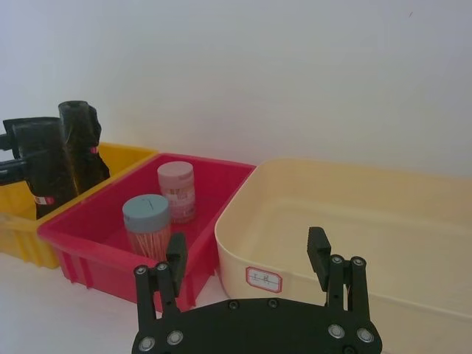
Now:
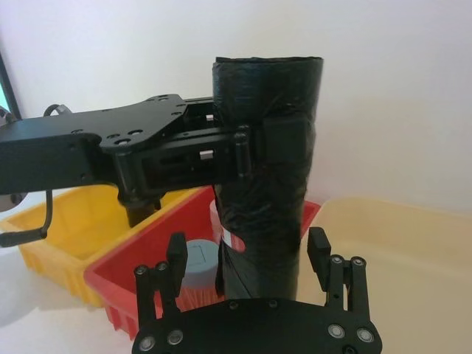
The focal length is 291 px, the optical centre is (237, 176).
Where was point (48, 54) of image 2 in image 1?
out of view
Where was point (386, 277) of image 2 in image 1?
[314, 222]
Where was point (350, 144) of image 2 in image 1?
[282, 112]
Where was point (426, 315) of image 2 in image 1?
[344, 246]
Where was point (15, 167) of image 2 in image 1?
moved
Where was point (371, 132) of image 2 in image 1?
[298, 101]
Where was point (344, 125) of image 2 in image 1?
[275, 96]
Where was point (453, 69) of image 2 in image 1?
[356, 44]
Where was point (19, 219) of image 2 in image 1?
out of view
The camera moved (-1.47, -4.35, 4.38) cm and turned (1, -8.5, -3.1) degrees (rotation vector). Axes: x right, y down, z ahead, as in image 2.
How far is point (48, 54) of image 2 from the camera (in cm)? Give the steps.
Match in image 1: out of view, so can't triangulate
Estimated depth ≈ 65.5 cm
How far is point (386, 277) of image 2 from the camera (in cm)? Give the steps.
Match in image 1: (314, 222)
Lens distortion: small
Without the rotation = (314, 222) rotated by (-1, 8.5, 3.1) degrees = (360, 235)
Parallax in y = 235 - 277 = -42 px
Pixels from centre = 235 - 176 = 59 px
Depth = (focal length · move down - pixels from centre · move ahead) / parallax = (291 · (-4.35) - 59 · 4.38) / (-42) = (-1265.85 - 258.42) / (-42) = -1524.27 / (-42) = 36.3 cm
